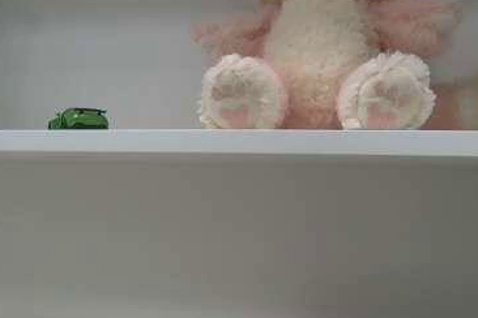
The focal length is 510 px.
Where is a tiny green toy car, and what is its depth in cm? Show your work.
Position in the image: (73, 117)
Edges: (54, 119), (106, 119)
Size in pixels = 106 - 54 = 52 px
True size ~ 4.8 cm
Distance from the camera = focal length * true size / size in pixels = 510 * 4.8 / 52 = 47.1 cm
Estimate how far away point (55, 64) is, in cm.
67.8
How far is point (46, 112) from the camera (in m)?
0.69
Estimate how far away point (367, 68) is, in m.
0.39
